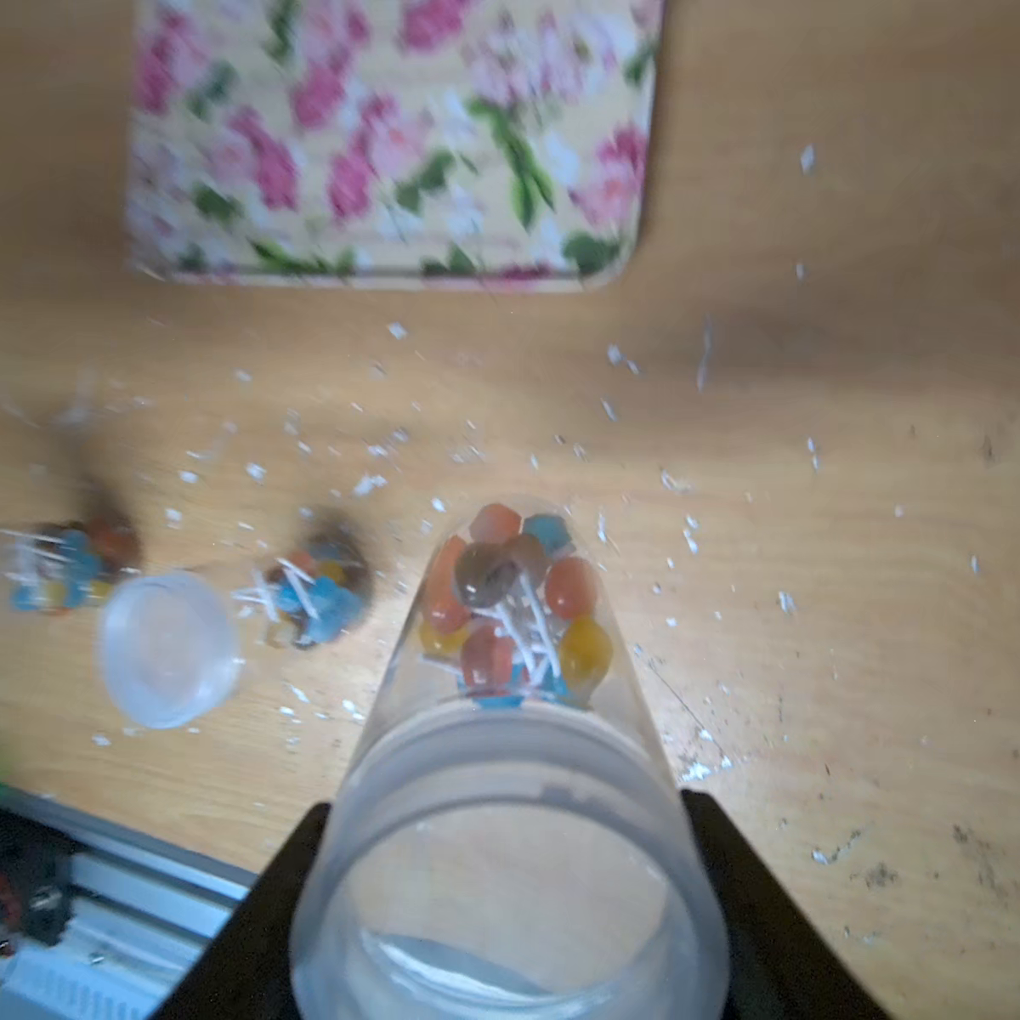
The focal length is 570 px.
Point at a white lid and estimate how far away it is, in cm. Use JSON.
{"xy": [170, 667], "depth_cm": 22.1}
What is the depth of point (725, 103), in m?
0.26
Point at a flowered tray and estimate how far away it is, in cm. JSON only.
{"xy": [368, 143], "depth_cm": 30.6}
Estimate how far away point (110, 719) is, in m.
0.39
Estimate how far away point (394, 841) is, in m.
0.07
